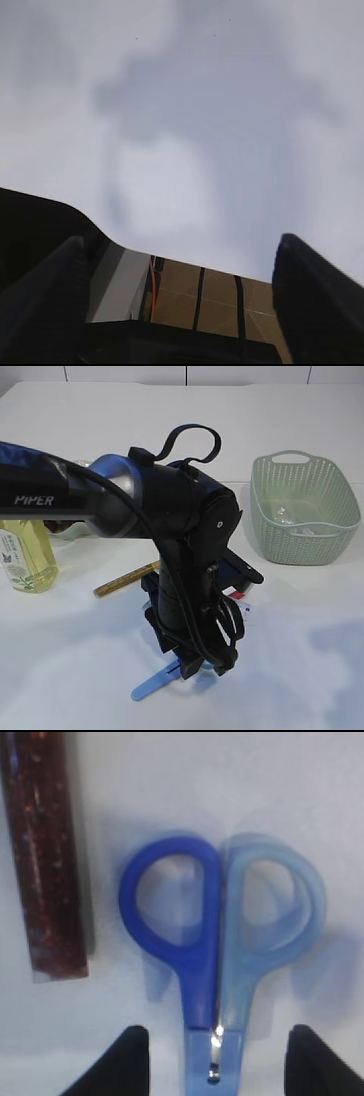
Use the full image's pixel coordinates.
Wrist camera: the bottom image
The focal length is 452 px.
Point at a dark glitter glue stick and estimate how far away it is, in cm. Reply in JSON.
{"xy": [43, 851], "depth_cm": 10.4}
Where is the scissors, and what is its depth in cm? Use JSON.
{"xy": [217, 998], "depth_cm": 12.6}
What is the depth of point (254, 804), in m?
0.11
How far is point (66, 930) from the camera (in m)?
0.11
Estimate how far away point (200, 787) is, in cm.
10.8
